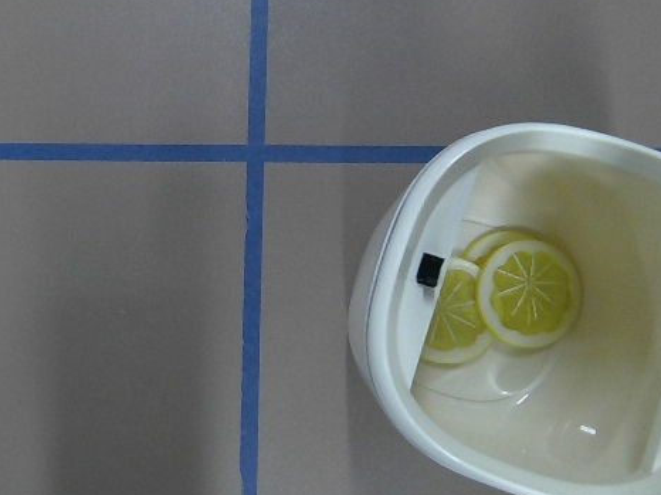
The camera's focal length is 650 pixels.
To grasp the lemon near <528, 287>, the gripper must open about 5.7 cm.
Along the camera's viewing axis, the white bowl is 32.4 cm out.
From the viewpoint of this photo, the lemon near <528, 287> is 35.3 cm away.
